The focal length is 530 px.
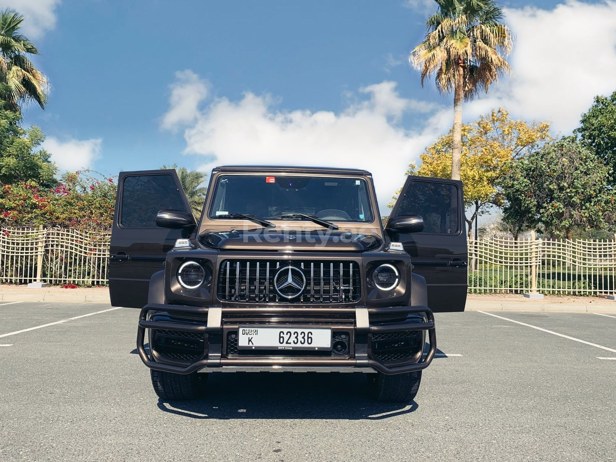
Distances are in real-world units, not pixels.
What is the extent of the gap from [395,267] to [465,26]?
18.6 m

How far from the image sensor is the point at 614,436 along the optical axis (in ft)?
11.9

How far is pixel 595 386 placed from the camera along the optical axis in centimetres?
503

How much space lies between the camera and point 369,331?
11.6 ft

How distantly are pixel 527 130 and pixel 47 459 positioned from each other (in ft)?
117

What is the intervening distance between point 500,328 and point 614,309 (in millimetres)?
6783

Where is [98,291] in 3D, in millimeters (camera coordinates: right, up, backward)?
(-5717, -1647, -14512)

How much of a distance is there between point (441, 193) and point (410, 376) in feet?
7.44

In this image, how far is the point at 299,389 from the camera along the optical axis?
15.9ft

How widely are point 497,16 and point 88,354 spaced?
1935 cm

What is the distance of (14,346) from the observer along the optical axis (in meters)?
6.69

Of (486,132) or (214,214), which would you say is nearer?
(214,214)

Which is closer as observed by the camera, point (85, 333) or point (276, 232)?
point (276, 232)

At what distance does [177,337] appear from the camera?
3646 millimetres

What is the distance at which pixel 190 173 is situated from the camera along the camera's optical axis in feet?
139

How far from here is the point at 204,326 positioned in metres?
3.52

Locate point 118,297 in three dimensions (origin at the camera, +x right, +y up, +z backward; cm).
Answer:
(-188, -66, -528)

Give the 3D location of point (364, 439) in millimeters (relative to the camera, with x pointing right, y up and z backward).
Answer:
(371, -1371, -3492)

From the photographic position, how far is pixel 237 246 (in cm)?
380

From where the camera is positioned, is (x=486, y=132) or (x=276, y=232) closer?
(x=276, y=232)

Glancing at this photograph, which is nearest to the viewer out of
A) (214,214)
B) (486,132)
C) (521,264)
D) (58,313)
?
(214,214)

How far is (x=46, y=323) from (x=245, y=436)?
6.83 m

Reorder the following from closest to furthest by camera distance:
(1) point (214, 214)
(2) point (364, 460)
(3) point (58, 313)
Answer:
(2) point (364, 460)
(1) point (214, 214)
(3) point (58, 313)
